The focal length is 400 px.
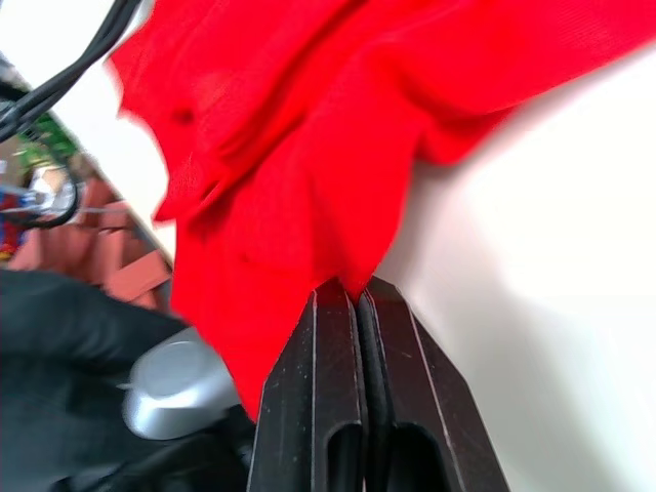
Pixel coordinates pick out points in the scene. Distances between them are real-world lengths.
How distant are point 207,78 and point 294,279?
78 mm

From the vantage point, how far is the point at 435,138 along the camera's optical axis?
0.092 meters

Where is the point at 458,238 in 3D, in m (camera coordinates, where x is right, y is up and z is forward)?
(0.032, 0.001, 0.097)

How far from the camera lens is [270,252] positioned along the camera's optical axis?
10.5cm

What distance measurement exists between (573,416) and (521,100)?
67 mm

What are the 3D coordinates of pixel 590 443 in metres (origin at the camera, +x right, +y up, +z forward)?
(0.054, -0.041, 0.082)

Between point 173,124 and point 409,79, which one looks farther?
point 173,124

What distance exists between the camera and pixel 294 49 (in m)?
0.103

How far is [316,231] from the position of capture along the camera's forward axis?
0.311 feet

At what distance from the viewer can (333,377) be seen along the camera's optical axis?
2.38 inches

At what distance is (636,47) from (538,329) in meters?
0.059

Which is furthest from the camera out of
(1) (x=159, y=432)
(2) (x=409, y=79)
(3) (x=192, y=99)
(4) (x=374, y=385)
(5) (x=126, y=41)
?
(1) (x=159, y=432)

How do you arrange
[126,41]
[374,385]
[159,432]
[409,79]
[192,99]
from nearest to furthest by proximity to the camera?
[374,385] < [409,79] < [192,99] < [126,41] < [159,432]

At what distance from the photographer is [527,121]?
0.090 m

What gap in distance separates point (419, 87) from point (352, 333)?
0.053 m

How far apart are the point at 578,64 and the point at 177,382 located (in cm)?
37.3

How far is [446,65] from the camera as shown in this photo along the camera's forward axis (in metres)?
0.082

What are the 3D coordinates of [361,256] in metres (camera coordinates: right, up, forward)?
(0.008, -0.003, 0.091)

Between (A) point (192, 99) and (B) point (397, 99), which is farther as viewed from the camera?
(A) point (192, 99)

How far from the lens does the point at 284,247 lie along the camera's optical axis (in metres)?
0.101

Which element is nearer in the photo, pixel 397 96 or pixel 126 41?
pixel 397 96

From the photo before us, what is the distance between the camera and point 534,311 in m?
0.089
